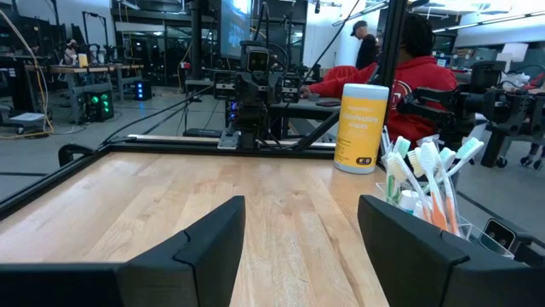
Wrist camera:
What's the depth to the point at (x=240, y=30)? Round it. Depth: 5 feet.
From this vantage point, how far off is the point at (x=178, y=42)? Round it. The point at (x=178, y=42) sits about 17 feet away.
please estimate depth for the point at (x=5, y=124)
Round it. It's about 12 feet away.
